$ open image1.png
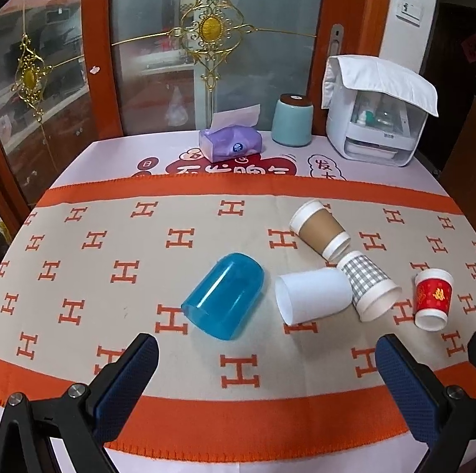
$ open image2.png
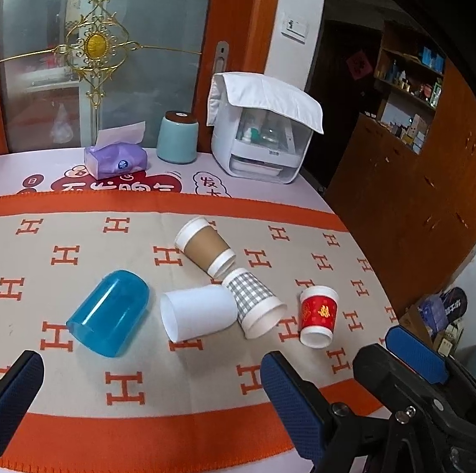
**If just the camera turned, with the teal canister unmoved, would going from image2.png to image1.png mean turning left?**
yes

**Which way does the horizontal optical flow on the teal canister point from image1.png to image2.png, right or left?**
left

